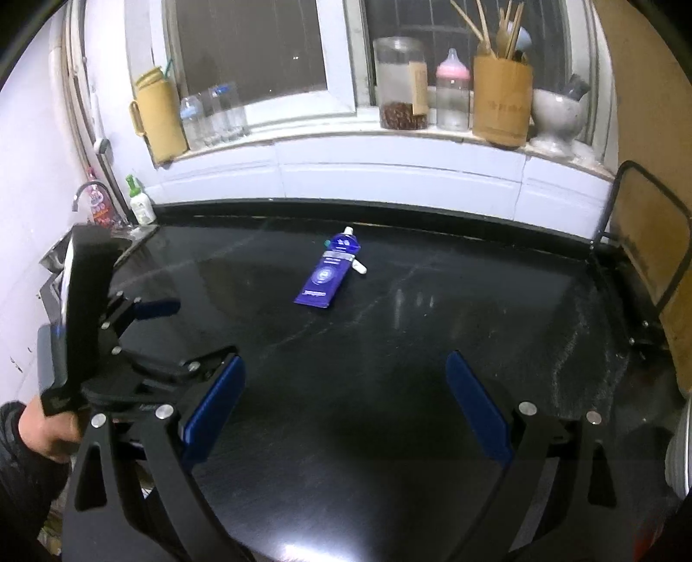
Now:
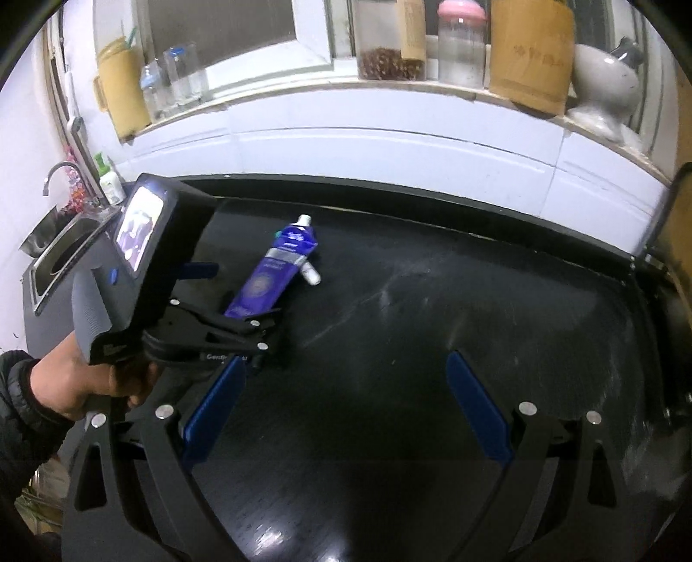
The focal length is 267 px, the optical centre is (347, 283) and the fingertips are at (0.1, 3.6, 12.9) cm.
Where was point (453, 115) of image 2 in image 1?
[448, 153]
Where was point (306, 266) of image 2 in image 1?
[355, 262]
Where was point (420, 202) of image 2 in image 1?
[425, 216]
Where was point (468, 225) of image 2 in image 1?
[462, 230]
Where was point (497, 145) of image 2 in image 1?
[479, 172]
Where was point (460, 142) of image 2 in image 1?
[454, 172]
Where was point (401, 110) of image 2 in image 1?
[412, 152]
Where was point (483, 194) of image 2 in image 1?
[472, 207]
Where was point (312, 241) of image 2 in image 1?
[356, 245]
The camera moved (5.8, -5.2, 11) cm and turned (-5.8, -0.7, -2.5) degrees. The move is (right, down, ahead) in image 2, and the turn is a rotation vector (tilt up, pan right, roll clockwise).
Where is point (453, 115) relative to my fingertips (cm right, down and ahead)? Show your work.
Same point in image 1: (448, 153)
Lens distortion: noticeable, but triangulation still works here
With the camera's turn undone = (448, 153) rotated by (5.8, 0.7, 2.5) degrees = (464, 122)
Shift in x = 464 − 453 = 11 px
Pixels from centre = 464 − 347 = 117 px
Depth = (focal length × move right − pixels from centre × move ahead) / shift = (267 × 5.8 − 117 × 11) / 11 = (1548.6 − 1287) / 11 = 261.6 / 11 = 23.8 cm
Right of the camera ≈ 11.9 cm
Down from the camera ≈ -19.0 cm
Offset = (right, down, depth) − fingertips = (11.9, -19.0, 23.8) − (0.1, 3.6, 12.9) = (11.8, -22.6, 10.9) cm
Between the fingers? no
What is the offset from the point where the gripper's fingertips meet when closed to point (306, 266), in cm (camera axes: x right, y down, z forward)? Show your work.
Same point in image 1: (355, 262)
Lens distortion: small
With the camera's turn undone = (355, 262) rotated by (5.8, 0.7, 2.5) degrees = (360, 235)
Shift in x = 360 − 306 = 54 px
Pixels from centre = 360 − 347 = 13 px
Depth = (focal length × move right − pixels from centre × move ahead) / shift = (267 × 5.8 − 13 × 11) / 54 = (1548.6 − 143) / 54 = 1405.6 / 54 = 26.0 cm
Right of the camera = (x − centre x) × depth / focal length = (306 − 347) × 26.0 / 267 = -4.0 cm
Down from the camera = (y − centre y) × depth / focal length = (266 − 283) × 26.0 / 267 = -1.7 cm
Offset = (right, down, depth) − fingertips = (-4.0, -1.7, 26.0) − (0.1, 3.6, 12.9) = (-4.1, -5.3, 13.1) cm
Between the fingers? no
